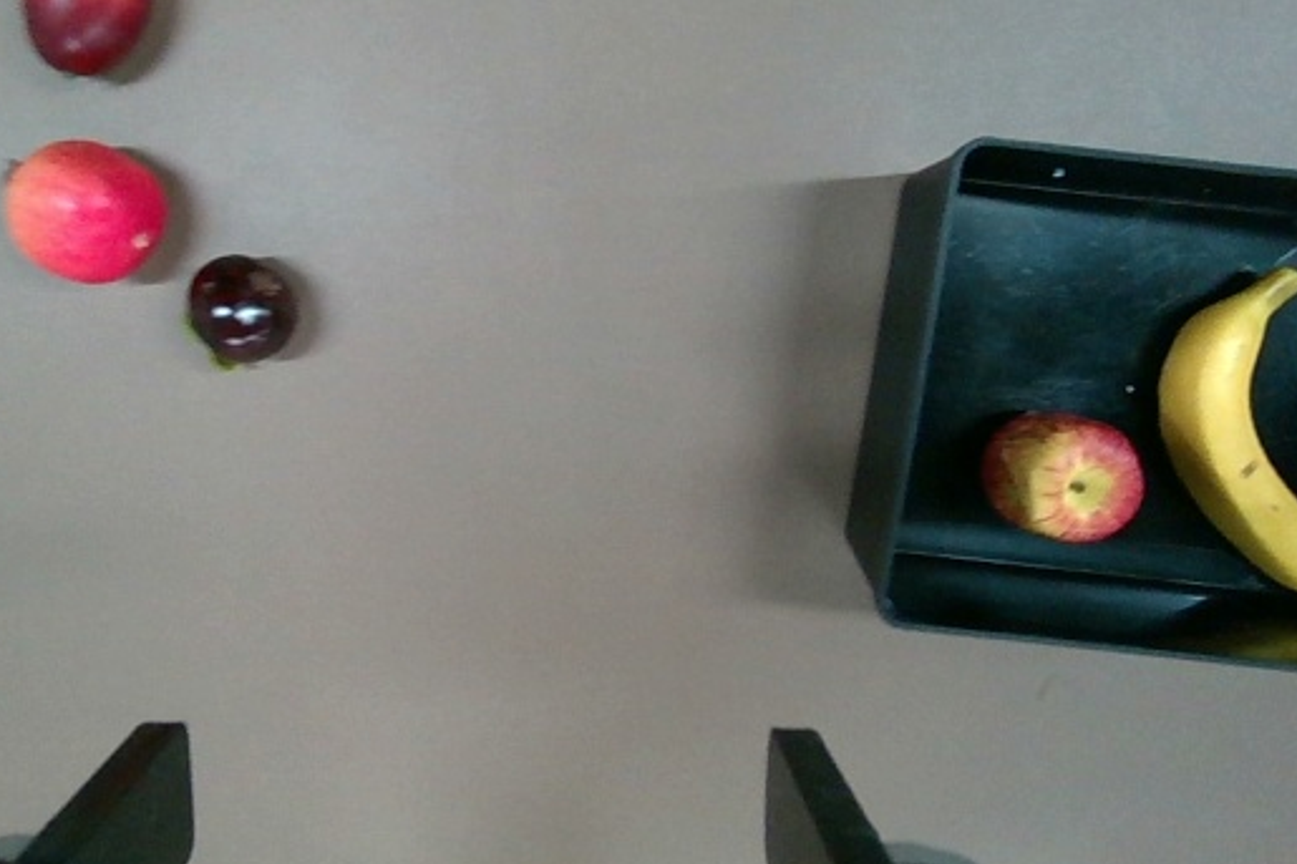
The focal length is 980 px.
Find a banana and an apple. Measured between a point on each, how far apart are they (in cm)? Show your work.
Banana: at (1237, 444), depth ≈ 52.8 cm
Apple: at (1064, 479), depth ≈ 50.9 cm
Gap in the image plane ≈ 10.7 cm
Depth gap = 52.8 − 50.9 = 1.9 cm
Total distance = √(gap in the image plane² + depth gap²) = √(10.7² + 1.9²) = 10.9 cm
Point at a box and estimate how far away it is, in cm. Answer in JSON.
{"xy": [907, 399], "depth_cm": 48.4}
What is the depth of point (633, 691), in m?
0.61
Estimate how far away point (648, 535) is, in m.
0.59
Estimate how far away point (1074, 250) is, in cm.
55.2
